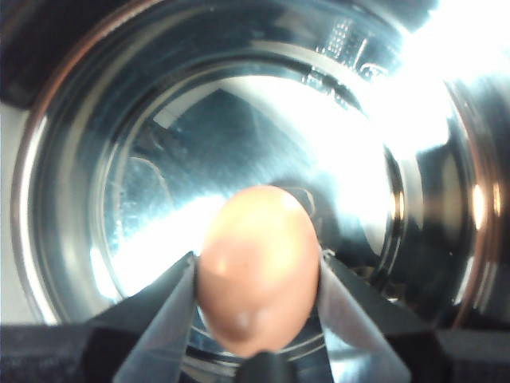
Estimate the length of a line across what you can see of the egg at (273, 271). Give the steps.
True size ≈ 4.0 cm
Endpoints: (198, 271), (319, 271)
Size in pixels = 319 − 198 = 121 px
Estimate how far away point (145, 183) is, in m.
0.167
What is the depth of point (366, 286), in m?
0.103
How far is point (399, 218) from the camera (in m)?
0.150
